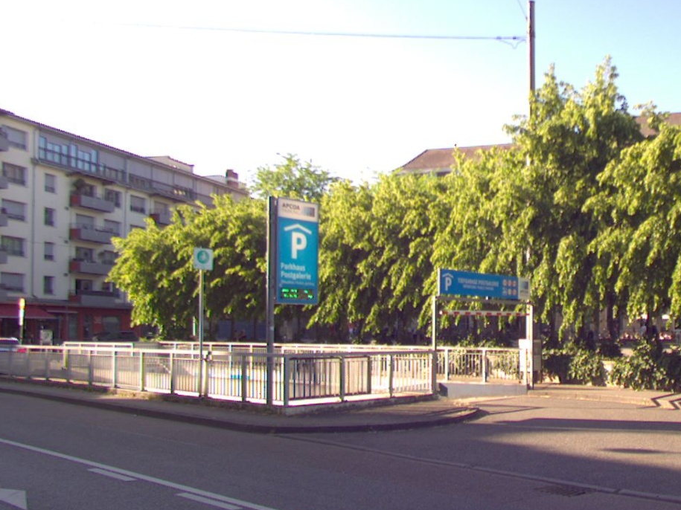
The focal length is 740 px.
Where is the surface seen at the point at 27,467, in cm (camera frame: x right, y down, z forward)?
(-350, 238, 897)

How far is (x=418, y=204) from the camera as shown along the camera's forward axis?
88.7 feet

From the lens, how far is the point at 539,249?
19912mm

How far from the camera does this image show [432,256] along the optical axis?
85.8 ft

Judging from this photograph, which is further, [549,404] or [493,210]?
[493,210]

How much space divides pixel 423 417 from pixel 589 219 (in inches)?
333

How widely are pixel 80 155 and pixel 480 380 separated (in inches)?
2217

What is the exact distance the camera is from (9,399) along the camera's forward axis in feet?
64.3

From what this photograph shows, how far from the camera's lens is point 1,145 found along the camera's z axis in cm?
6209

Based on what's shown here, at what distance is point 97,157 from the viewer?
72708 mm

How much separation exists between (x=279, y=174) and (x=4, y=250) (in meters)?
24.0

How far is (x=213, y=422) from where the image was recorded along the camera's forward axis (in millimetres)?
13418

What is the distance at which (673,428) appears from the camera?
36.2ft

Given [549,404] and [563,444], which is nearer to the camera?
[563,444]

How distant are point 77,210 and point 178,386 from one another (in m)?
56.7

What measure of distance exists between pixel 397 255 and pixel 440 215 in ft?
8.48

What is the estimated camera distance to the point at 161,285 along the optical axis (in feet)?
118

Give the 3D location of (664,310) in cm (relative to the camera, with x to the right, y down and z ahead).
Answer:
(787, 127, 1707)

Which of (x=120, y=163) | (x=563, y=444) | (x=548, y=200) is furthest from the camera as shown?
(x=120, y=163)

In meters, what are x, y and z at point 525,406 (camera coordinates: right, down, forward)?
(4.10, 3.24, 15.86)

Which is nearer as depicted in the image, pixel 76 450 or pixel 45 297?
pixel 76 450

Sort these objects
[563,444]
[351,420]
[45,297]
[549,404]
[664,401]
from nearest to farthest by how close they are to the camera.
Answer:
[563,444], [351,420], [664,401], [549,404], [45,297]

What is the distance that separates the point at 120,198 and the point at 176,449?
6771 cm
